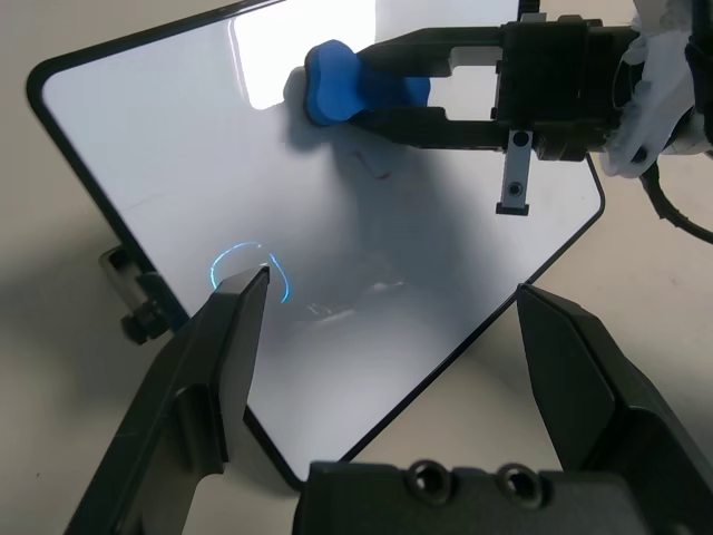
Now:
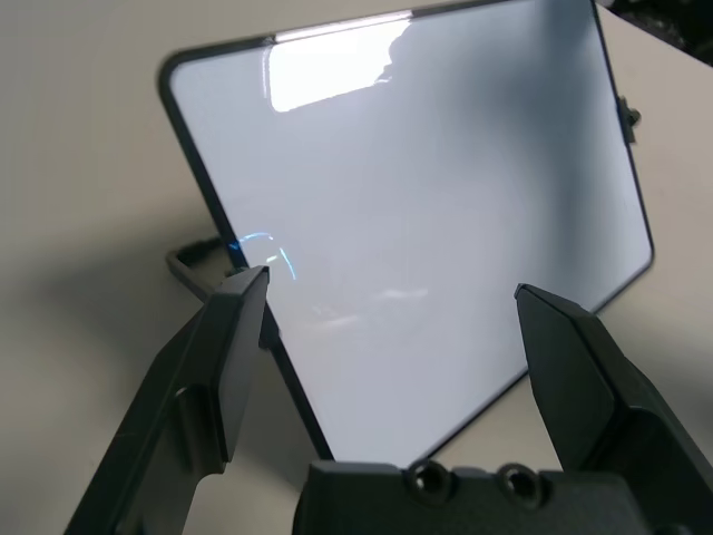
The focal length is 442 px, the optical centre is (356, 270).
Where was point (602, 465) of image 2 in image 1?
on the gripper
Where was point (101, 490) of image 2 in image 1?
on the gripper
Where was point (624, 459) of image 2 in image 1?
on the gripper
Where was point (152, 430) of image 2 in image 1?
on the gripper
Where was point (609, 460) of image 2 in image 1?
on the gripper
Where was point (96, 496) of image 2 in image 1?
on the gripper
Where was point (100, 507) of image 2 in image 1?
on the gripper
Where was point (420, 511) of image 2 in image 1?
on the gripper
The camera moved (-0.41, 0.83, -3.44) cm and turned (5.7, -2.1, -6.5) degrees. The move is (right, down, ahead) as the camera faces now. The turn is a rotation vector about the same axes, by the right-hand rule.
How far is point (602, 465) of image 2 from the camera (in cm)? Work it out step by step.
In image 1: it moves with the camera, so can't triangulate
Depth ≈ 8.6 cm
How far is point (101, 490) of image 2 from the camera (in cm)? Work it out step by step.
In image 1: it moves with the camera, so can't triangulate
Depth ≈ 5.9 cm
